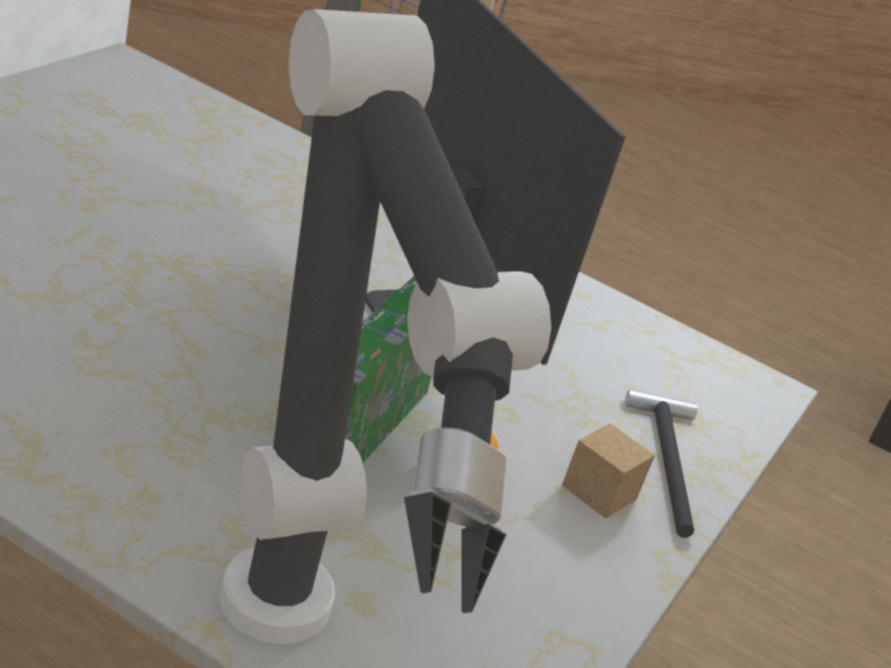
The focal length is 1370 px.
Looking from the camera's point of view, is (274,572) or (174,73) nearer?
(274,572)

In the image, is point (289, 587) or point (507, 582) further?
point (507, 582)

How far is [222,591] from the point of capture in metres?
1.567

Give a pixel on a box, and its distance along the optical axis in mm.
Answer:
(607, 470), 1856 mm

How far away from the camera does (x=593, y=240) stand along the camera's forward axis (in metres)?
4.202

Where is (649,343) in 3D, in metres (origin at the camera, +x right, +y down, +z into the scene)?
(0.343, 0.016, 2.304)

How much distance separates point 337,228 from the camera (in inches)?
52.87

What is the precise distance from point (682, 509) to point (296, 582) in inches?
24.34

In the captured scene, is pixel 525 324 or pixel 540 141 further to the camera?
pixel 540 141

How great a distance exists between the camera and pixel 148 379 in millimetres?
1893

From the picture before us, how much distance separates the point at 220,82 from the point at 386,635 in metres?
3.205

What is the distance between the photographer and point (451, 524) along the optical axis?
179.4 centimetres

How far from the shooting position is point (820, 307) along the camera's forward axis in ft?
13.776

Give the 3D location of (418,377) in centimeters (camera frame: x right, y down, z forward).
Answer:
(-3.9, 6.1, 193.3)

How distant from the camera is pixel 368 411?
1769 millimetres

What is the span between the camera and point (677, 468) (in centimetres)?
197.7

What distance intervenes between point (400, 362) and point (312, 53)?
0.611m

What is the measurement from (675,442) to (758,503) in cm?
132.3
